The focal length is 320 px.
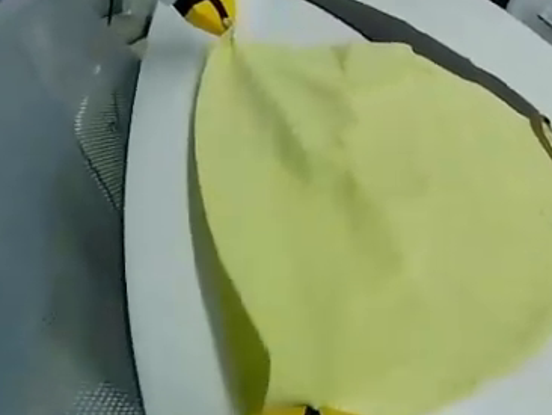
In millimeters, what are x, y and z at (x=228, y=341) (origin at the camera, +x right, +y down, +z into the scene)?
(-24, 65, 144)

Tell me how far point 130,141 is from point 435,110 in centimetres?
26.8

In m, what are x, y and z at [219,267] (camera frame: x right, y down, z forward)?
(-0.031, 0.032, 0.167)

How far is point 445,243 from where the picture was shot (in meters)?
0.18

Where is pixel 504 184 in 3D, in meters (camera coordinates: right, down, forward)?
(0.192, -0.027, 0.221)

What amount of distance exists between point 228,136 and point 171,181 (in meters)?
0.05

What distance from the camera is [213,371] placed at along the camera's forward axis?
13.5 cm

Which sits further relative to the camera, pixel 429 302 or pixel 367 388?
pixel 429 302

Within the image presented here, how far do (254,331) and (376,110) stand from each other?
20.5 cm

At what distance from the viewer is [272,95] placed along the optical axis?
0.853ft

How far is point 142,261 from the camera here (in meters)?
0.17

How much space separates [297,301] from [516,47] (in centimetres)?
76.9

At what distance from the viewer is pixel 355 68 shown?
0.30 metres

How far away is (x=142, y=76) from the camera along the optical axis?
282 millimetres

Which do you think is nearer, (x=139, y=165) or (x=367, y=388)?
(x=367, y=388)

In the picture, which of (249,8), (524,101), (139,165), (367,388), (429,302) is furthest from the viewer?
(249,8)

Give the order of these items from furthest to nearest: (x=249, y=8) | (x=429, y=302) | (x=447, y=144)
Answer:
(x=249, y=8), (x=447, y=144), (x=429, y=302)

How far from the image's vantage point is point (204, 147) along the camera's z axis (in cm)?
22.0

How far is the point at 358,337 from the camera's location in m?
0.15

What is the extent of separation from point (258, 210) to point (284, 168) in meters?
0.04

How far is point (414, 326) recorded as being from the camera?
150mm

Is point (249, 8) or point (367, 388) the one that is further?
point (249, 8)

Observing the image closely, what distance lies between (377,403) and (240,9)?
47.7 centimetres
